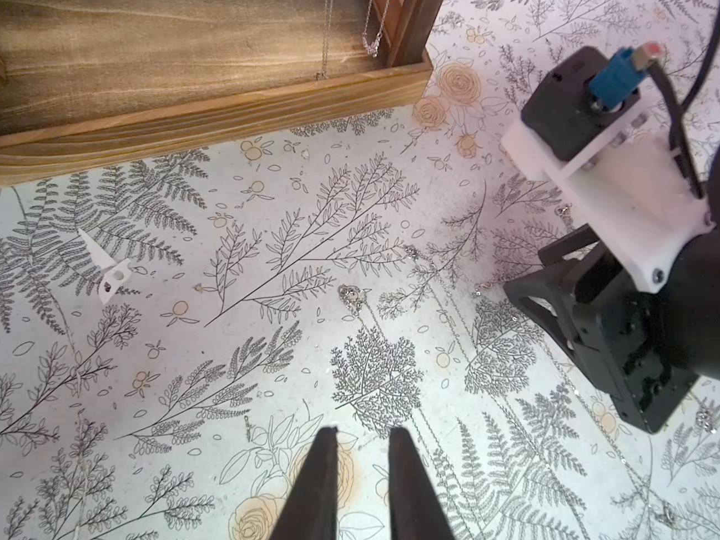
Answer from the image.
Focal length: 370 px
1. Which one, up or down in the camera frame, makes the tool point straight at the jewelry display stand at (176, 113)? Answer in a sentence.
To line up on the jewelry display stand at (176, 113), the camera view shows the gripper should go up.
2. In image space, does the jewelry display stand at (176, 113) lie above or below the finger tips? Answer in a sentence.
In the camera image, the jewelry display stand at (176, 113) is above the finger tips.
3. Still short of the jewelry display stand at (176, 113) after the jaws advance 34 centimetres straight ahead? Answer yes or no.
No
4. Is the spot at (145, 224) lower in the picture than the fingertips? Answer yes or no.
No.
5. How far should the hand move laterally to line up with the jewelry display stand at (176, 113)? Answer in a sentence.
The horizontal offset in the image from the tool tip to the jewelry display stand at (176, 113) is 11.8 centimetres left.
